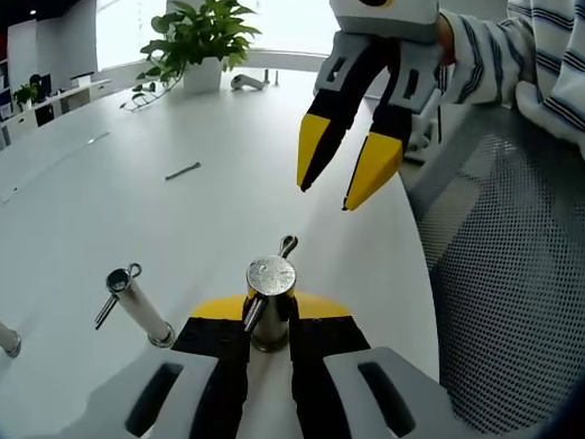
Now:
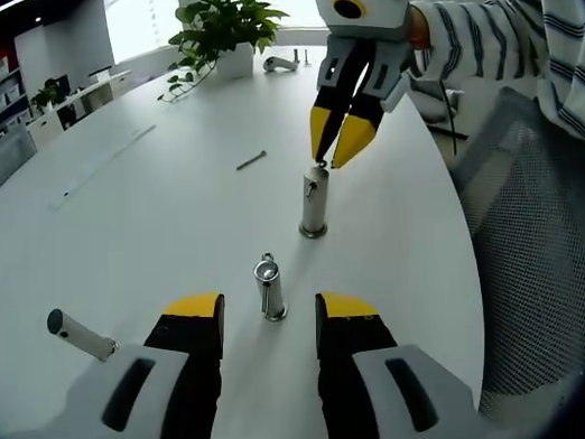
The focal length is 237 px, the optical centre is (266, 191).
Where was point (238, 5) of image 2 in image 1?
[212, 19]
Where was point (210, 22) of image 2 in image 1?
[181, 33]
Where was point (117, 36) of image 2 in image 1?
[103, 42]
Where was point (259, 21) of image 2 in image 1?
[230, 37]
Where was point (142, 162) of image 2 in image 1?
[86, 166]
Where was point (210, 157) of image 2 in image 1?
[146, 165]
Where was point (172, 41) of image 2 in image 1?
[143, 50]
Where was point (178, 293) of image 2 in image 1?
[77, 298]
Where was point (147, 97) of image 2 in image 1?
[111, 104]
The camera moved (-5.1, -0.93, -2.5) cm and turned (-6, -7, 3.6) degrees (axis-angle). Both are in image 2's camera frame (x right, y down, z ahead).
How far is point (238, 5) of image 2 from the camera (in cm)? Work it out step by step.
Match in image 1: (212, 19)
Lens distortion: too large to triangulate
Depth by eye ≈ 61.3 cm
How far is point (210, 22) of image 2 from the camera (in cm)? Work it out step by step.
Match in image 1: (181, 33)
Lens distortion: too large to triangulate
Depth by eye ≈ 60.8 cm
